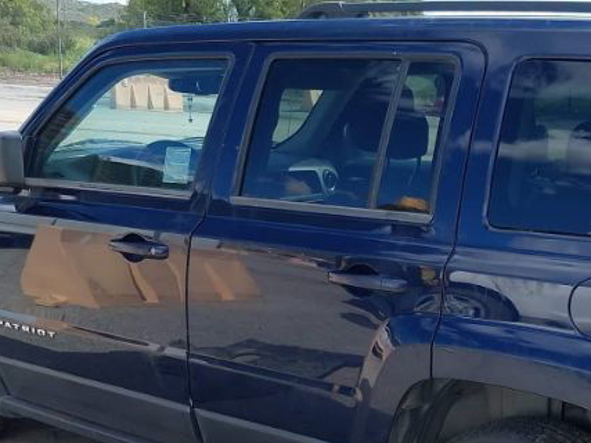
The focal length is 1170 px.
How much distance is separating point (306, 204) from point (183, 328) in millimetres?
697

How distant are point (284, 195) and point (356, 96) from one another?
422 mm

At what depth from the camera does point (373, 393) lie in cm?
361

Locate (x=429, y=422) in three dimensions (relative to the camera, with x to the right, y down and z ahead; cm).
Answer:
(42, 63, 363)

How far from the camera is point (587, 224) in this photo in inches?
127

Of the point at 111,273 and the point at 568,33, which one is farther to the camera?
the point at 111,273

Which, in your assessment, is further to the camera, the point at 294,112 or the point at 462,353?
the point at 294,112

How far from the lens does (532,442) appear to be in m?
3.25

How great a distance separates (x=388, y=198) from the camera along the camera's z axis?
3.70 metres

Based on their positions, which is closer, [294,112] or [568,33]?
[568,33]

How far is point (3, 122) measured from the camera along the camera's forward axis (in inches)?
1082

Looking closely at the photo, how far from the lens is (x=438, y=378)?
3.45 m

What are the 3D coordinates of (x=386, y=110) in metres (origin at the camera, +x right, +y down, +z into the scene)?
(0.29, -0.35, 3.79)

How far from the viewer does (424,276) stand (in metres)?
3.49

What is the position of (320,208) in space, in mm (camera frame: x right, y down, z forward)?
(83, -42, 3876)

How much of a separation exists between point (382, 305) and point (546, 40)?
3.04 ft

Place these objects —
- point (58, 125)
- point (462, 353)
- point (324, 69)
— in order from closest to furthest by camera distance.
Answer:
point (462, 353)
point (324, 69)
point (58, 125)

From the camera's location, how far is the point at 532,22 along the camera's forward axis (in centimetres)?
351

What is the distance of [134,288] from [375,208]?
3.70 feet

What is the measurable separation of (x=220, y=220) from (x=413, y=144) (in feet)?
2.67

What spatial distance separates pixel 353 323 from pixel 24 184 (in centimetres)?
183

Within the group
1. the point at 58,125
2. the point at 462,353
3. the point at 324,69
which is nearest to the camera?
the point at 462,353

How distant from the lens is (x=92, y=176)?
4.74m
